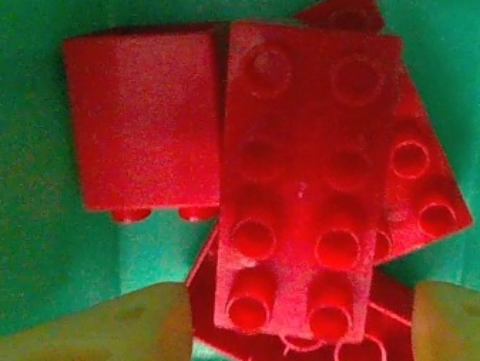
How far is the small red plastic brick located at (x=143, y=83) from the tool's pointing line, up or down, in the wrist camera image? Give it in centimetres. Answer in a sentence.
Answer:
The up/down move of the end effector in its own frame that lines it up with the small red plastic brick located at (x=143, y=83) is 2.4 cm up.
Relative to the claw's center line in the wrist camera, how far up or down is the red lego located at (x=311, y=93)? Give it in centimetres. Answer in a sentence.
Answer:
The up/down move of the end effector in its own frame that lines it up with the red lego located at (x=311, y=93) is 2.8 cm up.
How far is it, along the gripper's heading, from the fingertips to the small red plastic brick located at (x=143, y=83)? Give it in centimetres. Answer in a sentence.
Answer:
The fingertips would draw level with the small red plastic brick located at (x=143, y=83) after a forward move of 3.8 cm.
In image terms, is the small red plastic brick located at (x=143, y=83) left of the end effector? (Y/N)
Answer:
Y
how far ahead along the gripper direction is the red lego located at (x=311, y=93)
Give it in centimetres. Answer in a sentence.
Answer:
To be level with the red lego located at (x=311, y=93), the gripper must still advance 2.6 cm.
